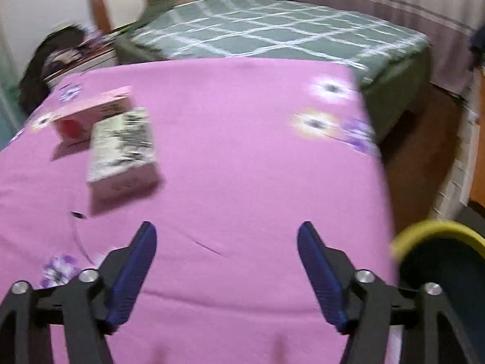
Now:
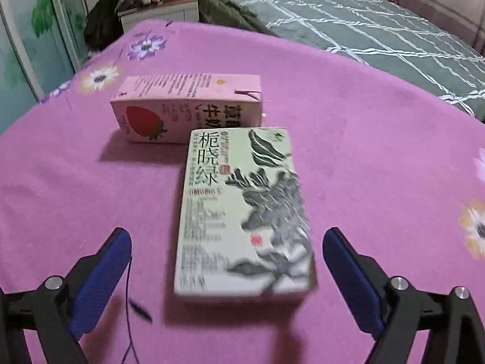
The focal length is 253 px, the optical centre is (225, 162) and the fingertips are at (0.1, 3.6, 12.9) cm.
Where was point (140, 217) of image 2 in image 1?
[75, 177]
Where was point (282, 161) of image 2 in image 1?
[139, 120]
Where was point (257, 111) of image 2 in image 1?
[127, 102]
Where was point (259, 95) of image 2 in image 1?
[129, 94]
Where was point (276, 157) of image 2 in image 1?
[136, 119]
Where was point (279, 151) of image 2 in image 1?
[138, 117]
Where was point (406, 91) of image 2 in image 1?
[248, 64]
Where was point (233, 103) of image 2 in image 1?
[114, 102]
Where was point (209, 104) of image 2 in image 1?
[102, 107]
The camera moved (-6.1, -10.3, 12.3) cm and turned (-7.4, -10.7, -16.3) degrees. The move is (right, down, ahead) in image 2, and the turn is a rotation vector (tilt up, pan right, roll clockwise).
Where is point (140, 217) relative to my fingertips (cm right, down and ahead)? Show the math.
Match in image 1: (75, 177)
Lens distortion: too large to triangulate
Depth by eye: about 16.8 cm
Right of the camera: about -6.0 cm
Down from the camera: about 3.9 cm
From the fingertips = (right, down, depth) - fingertips = (-6.0, 3.9, 16.8) - (0.1, 3.6, 12.9) = (-6.1, 0.3, 3.9) cm
Would the fingertips close on that exact spot? no
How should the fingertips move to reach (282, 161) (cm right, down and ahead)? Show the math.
Match in image 1: (139, 120)
Lens distortion: small
Without the rotation = (139, 120) rotated by (7.4, 10.7, 16.3) degrees = (206, 72)
Shift in y = 72 - 161 = -89 px
Pixels from centre = 72 - 162 = -90 px
Depth = (focal length * move down - pixels from centre * move ahead) / shift = (253 * (-10.3) - (-90) * 12.3) / (-89) = (-2605.9 - (-1107)) / (-89) = -1498.9 / (-89) = 16.8 cm
Right of the camera = (x - centre x) * depth / focal length = (282 - 225) * 16.8 / 253 = 3.8 cm
Down from the camera = (y - centre y) * depth / focal length = (161 - 162) * 16.8 / 253 = -0.1 cm
From the fingertips = (right, down, depth) - fingertips = (3.8, -0.1, 16.8) - (0.1, 3.6, 12.9) = (3.7, -3.7, 3.9) cm
Would the fingertips close on that exact spot? no
